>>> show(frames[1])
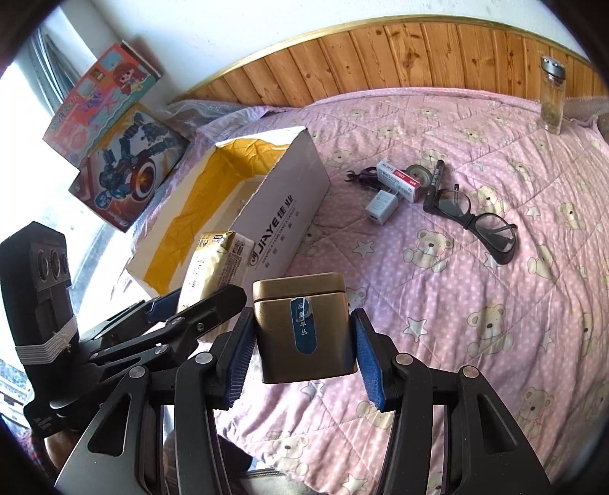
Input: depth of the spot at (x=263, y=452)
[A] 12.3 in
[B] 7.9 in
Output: B
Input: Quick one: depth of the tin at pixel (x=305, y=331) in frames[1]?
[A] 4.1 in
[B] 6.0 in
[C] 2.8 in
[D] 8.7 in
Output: A
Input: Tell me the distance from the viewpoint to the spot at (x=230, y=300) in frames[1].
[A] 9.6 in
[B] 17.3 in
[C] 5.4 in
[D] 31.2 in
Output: C
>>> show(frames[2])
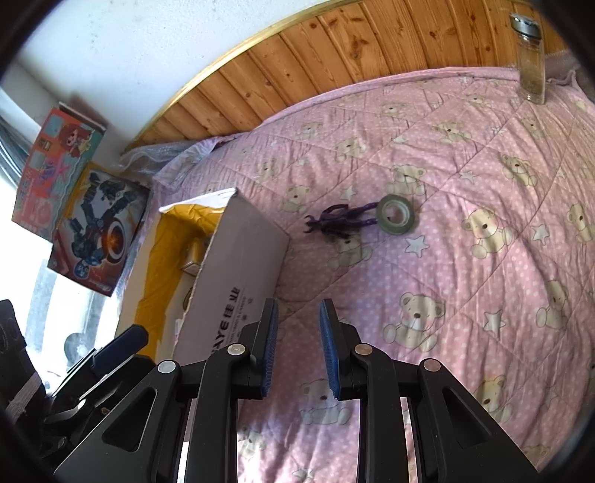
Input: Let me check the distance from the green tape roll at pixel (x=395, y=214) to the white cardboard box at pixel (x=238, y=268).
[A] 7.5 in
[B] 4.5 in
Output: A
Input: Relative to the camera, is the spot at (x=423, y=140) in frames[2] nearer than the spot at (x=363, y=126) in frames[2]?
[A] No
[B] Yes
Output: B
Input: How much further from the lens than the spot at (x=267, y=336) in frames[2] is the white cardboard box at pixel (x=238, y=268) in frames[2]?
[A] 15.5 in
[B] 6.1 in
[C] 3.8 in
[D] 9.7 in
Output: B
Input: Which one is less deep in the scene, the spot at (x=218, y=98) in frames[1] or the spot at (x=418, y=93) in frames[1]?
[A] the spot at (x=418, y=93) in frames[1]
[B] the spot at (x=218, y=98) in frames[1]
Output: A
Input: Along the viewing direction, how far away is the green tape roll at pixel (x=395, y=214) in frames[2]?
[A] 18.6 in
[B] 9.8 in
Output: B
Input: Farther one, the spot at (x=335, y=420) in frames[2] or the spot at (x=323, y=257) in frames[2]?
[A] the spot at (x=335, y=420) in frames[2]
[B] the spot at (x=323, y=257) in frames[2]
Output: B
